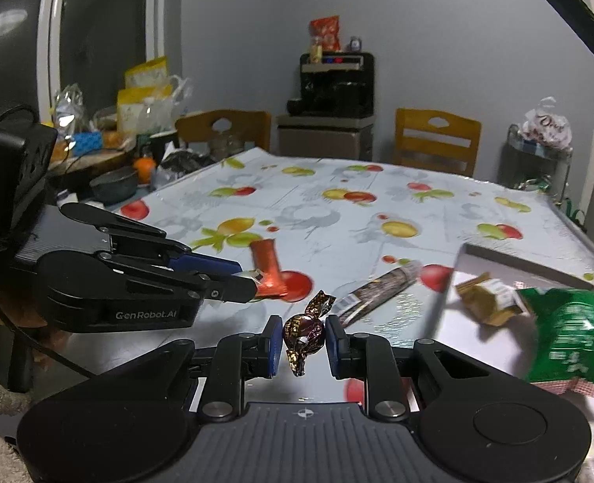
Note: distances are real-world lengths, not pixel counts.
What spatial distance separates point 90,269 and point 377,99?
1.574m

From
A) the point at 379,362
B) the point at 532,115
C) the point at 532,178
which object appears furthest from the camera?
the point at 532,178

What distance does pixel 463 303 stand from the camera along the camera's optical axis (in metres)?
0.248

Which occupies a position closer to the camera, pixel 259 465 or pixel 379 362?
pixel 259 465

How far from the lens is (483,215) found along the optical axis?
0.452 metres

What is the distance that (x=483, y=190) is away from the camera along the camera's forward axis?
57.6cm

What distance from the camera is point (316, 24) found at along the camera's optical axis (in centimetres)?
130.9

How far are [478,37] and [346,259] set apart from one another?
1489 mm

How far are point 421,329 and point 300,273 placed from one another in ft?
0.477

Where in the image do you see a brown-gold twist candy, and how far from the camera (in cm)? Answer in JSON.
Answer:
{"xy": [304, 333], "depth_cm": 13.3}

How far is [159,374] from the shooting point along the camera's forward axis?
0.065 meters

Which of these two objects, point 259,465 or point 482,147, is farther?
point 482,147

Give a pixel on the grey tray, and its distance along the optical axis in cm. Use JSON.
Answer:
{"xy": [515, 262], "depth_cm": 26.4}

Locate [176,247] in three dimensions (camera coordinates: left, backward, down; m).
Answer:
(0.087, -0.198, 0.004)

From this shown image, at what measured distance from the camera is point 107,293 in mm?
107

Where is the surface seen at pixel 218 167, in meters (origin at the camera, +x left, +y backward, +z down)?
(0.191, -0.681, -0.182)

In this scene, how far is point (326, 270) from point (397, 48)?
144.0 centimetres

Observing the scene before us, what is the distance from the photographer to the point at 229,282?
0.187m

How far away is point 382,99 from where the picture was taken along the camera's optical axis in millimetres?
1374

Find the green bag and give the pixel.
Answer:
[570,333]
